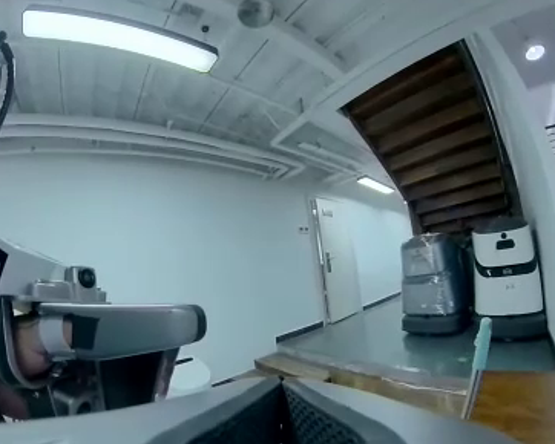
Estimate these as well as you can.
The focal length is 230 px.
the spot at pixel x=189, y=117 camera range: 2.32 m.
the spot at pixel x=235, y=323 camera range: 2.37 m.
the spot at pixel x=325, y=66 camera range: 1.70 m.
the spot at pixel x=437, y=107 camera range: 1.92 m.
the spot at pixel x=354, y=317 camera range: 3.41 m.
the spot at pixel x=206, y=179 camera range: 2.65 m.
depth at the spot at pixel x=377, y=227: 4.82 m.
